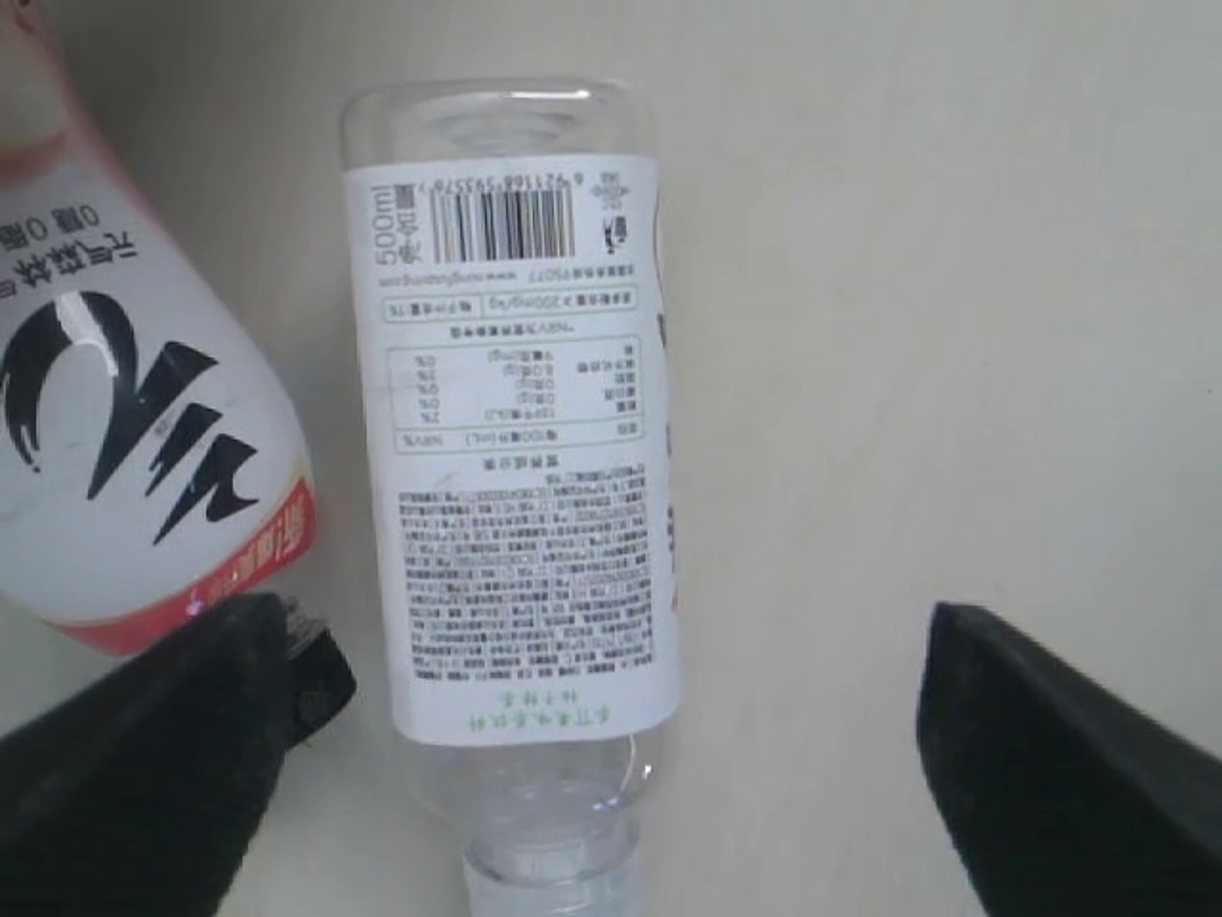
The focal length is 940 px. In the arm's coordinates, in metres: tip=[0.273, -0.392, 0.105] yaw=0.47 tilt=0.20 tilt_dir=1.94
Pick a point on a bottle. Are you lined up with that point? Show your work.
Bottle: at (516, 438)
Where the gripper would land: (610, 537)
Offset right in the picture: about -0.017 m
Offset up in the picture: about 0.019 m
Picture right, in the arm's axes = (cos(yaw), sin(yaw)) = (cos(0.47), sin(0.47)) = (0.892, 0.453)
Picture up, in the arm's axes = (-sin(yaw), cos(yaw)) = (-0.453, 0.892)
Move = offset right * picture right + offset up * picture up = -0.017 * (0.892, 0.453) + 0.019 * (-0.453, 0.892) = (-0.024, 0.009) m
New position = tip + move = (0.273, -0.392) + (-0.024, 0.009) = (0.249, -0.383) m
Distance to move = sqrt((-0.024)^2 + 0.009^2) = 0.026 m
Lined up (within 0.02 m)? 0.026 >= 0.02, so no
